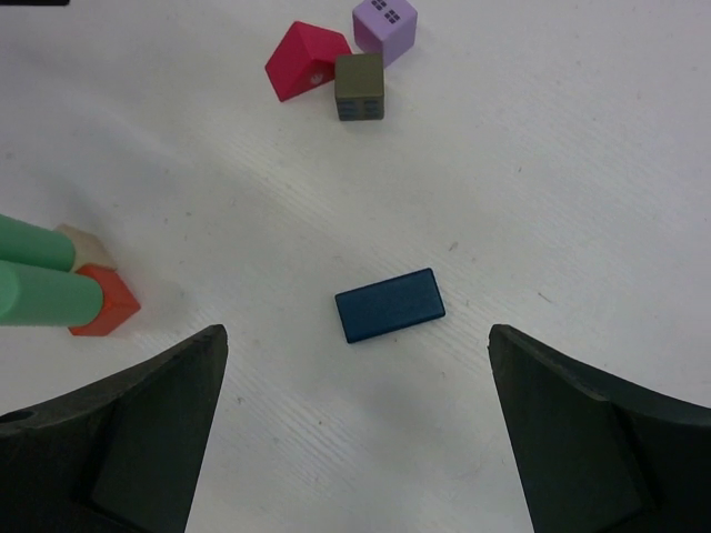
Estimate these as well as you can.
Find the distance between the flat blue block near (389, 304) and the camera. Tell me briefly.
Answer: In camera coordinates, the flat blue block near (389, 304) has a depth of 25.3 centimetres.
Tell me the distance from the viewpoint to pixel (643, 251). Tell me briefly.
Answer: The depth of pixel (643, 251) is 26.4 centimetres.
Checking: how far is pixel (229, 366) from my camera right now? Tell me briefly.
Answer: Along the camera's viewing axis, pixel (229, 366) is 26.5 centimetres out.
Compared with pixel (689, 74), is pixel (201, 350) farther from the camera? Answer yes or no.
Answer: no
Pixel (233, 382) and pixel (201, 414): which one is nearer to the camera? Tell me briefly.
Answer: The nearer to the camera, of pixel (233, 382) and pixel (201, 414), is pixel (201, 414).
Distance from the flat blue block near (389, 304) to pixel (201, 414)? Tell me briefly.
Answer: Taking depth into account, pixel (201, 414) and the flat blue block near (389, 304) are 14.3 centimetres apart.
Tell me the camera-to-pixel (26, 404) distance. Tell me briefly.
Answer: Pixel (26, 404) has a depth from the camera of 26.7 centimetres.
